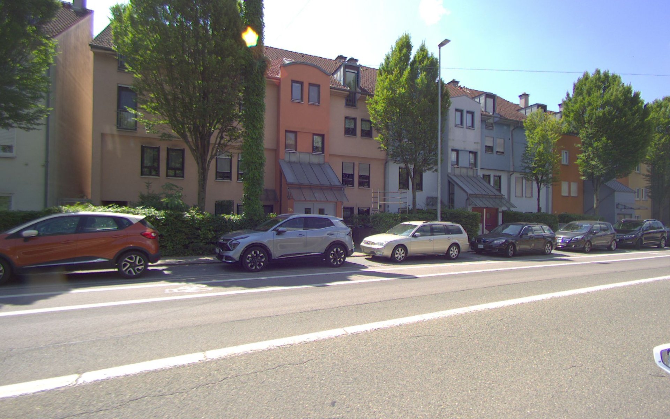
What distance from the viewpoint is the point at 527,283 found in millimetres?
7530

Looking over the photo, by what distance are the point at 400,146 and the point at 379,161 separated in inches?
194

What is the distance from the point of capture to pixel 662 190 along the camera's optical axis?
32.5 m

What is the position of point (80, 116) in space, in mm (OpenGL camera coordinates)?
(-14617, 5215, -19530)

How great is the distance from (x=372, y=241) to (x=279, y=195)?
298 inches

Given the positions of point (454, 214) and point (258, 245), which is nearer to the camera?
point (258, 245)

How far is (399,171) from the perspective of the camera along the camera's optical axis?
27962 millimetres

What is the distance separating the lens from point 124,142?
54.8ft

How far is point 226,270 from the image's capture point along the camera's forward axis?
9738 mm

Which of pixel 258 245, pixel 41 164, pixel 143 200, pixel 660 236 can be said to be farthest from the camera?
pixel 660 236

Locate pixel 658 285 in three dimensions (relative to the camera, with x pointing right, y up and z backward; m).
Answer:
(6.96, -1.53, -7.46)

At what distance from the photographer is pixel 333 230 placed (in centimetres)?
1121

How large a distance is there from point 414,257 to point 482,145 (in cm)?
1607

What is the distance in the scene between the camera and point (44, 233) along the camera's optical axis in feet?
25.4

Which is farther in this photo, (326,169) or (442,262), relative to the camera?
(326,169)

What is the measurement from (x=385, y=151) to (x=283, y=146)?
18.4 feet

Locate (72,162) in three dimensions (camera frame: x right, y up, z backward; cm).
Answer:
(-1406, 253, -1819)

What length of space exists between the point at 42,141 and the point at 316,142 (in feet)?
41.9

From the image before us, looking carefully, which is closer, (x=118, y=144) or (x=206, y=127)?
(x=206, y=127)

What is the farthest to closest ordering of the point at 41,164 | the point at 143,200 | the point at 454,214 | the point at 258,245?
the point at 454,214 → the point at 41,164 → the point at 143,200 → the point at 258,245

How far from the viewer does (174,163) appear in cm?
1793

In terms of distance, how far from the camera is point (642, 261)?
11966 millimetres

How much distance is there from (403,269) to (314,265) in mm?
2768
